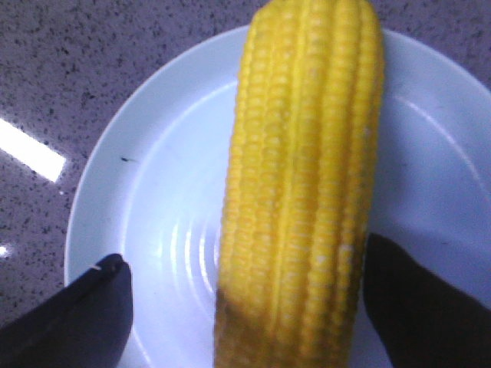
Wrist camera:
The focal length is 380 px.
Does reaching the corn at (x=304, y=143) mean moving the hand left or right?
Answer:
right
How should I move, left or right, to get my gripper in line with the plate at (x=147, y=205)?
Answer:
left
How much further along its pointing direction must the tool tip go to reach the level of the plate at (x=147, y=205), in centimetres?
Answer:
roughly 6.3 centimetres
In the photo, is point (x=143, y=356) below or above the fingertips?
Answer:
below
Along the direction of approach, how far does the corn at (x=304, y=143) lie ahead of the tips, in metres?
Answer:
roughly 0.010 metres
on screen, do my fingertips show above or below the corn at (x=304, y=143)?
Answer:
below
